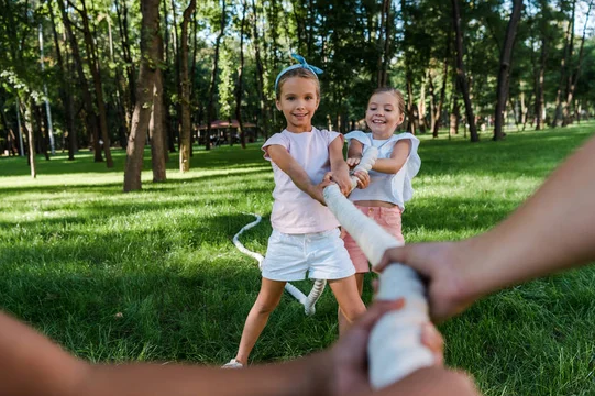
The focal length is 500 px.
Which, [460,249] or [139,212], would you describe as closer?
[460,249]

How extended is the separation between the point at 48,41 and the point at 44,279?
143 ft

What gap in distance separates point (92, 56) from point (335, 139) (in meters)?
19.8

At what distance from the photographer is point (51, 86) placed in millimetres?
14656

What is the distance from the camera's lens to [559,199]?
33.7 inches

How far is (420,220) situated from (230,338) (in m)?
3.31

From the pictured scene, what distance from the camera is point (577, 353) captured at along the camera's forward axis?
260 cm

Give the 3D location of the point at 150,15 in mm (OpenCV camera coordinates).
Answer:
(-3156, -3898, 10703)

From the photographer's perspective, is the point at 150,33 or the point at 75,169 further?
the point at 75,169

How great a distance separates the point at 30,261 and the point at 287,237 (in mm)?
2940

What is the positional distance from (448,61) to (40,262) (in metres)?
29.6

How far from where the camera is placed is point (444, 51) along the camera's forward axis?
29208mm

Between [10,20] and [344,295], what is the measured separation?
18.6 m

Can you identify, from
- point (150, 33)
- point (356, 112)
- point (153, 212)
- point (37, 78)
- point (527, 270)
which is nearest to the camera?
point (527, 270)

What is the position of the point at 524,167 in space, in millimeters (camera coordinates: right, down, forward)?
(4985, -665, 11062)

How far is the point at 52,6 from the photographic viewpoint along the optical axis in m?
19.4

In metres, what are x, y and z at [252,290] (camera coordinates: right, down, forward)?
(-0.35, 0.72, 3.89)

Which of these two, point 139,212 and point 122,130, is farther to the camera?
point 122,130

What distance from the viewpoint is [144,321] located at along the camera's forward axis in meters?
3.31

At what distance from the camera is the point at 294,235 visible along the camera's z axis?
115 inches

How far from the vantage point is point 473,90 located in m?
37.5

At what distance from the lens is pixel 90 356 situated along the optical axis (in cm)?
287

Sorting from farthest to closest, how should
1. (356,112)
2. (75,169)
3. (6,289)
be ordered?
1. (356,112)
2. (75,169)
3. (6,289)
